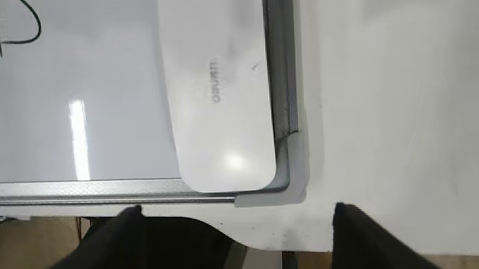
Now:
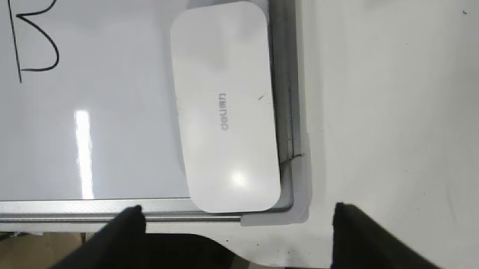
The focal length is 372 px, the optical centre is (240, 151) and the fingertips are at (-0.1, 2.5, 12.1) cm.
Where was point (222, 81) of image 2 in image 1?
[214, 45]
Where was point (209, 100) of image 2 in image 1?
[200, 69]
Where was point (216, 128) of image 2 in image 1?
[207, 102]
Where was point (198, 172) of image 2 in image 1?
[189, 150]
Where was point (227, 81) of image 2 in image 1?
[219, 45]
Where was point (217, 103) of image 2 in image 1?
[207, 73]
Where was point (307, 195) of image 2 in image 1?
[304, 174]
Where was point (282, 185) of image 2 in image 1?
[278, 163]
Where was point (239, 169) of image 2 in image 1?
[233, 147]
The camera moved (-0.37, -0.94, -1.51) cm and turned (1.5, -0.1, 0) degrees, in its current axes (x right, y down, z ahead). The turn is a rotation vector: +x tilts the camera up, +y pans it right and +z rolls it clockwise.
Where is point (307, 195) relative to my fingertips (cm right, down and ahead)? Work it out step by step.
Match in image 1: (304, 174)
Lens distortion: small
Without the rotation = (304, 174) rotated by (-1.5, 0.1, 0) degrees = (305, 184)
Shift in y = 184 - 195 = -11 px
Pixels from centre = 184 - 151 = 33 px
Depth = (focal length * move down - pixels from centre * move ahead) / shift = (372 * (-0.94) - 33 * (-1.51)) / (-11) = (-349.68 - (-49.83)) / (-11) = -299.85 / (-11) = 27.3 cm
Right of the camera = (x - centre x) * depth / focal length = (307 - 240) * 27.3 / 372 = 4.9 cm
Down from the camera = (y - centre y) * depth / focal length = (195 - 151) * 27.3 / 372 = 3.2 cm
Offset = (right, down, depth) - fingertips = (4.9, 3.2, 27.3) - (-0.1, 2.5, 12.1) = (5.0, 0.7, 15.2) cm
Would the fingertips close on that exact spot? no
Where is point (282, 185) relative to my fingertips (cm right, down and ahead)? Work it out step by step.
Match in image 1: (278, 163)
Lens distortion: small
Without the rotation = (278, 163) rotated by (-1.5, 0.1, 0) degrees = (279, 173)
Shift in y = 173 - 185 = -12 px
Pixels from centre = 173 - 151 = 22 px
Depth = (focal length * move down - pixels from centre * move ahead) / shift = (372 * (-0.94) - 22 * (-1.51)) / (-12) = (-349.68 - (-33.22)) / (-12) = -316.46 / (-12) = 26.4 cm
Right of the camera = (x - centre x) * depth / focal length = (282 - 240) * 26.4 / 372 = 3.0 cm
Down from the camera = (y - centre y) * depth / focal length = (185 - 151) * 26.4 / 372 = 2.4 cm
Offset = (right, down, depth) - fingertips = (3.0, 2.4, 26.4) - (-0.1, 2.5, 12.1) = (3.1, -0.1, 14.3) cm
Would the fingertips close on that exact spot? no
